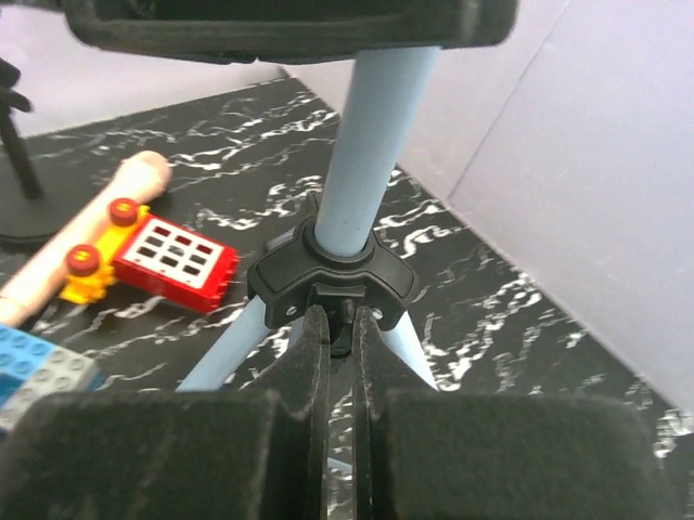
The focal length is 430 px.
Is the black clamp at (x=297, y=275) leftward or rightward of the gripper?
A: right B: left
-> B
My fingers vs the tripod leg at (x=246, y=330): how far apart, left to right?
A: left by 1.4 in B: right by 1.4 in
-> A
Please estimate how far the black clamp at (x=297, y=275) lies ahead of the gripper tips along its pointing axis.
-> 0.3 in
